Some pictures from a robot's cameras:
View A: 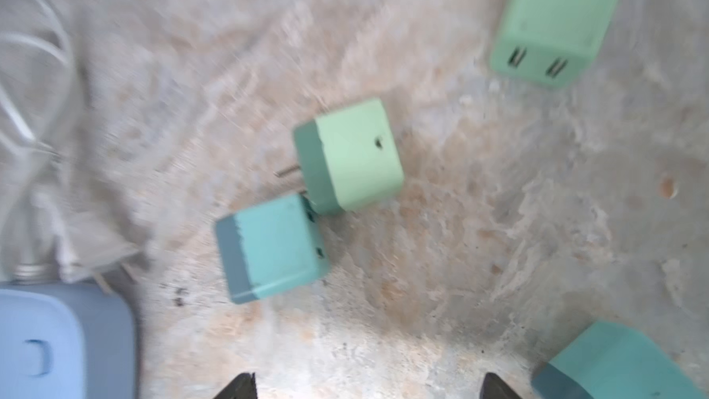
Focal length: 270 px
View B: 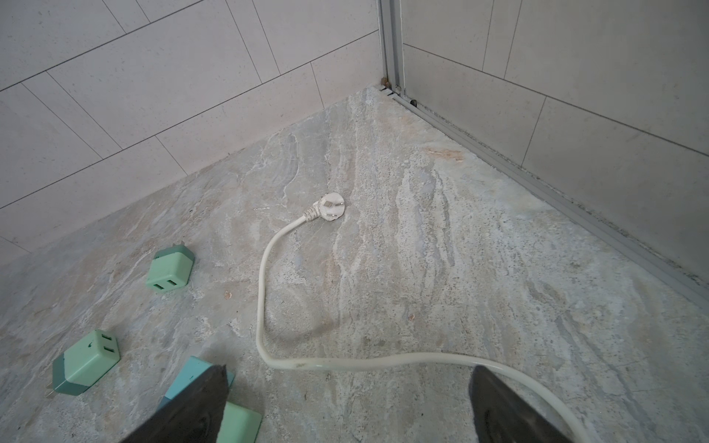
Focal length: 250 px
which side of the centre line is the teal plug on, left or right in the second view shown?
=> left
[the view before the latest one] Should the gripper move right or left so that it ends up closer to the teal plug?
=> right
